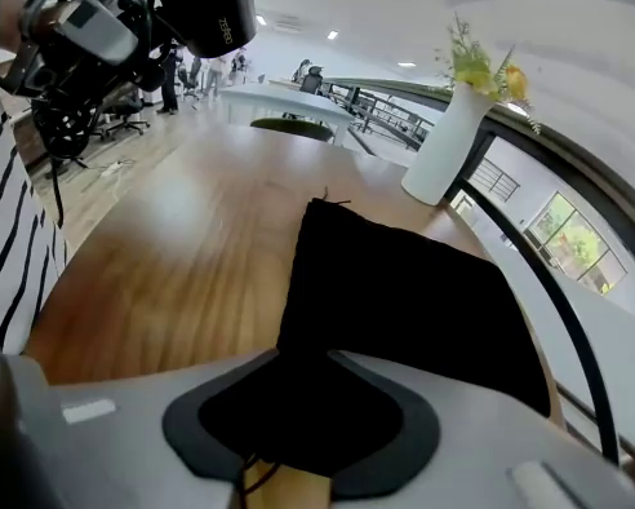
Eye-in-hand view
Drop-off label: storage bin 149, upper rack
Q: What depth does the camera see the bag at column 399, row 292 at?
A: 0.162 metres
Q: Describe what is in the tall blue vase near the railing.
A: Flowers and greenery, but the vase is white.
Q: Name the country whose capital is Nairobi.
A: Kenya
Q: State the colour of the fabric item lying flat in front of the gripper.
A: The fabric item is black.
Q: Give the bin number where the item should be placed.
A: The item should go in bin 149.
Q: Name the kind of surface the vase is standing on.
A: It is standing on a wooden tabletop.
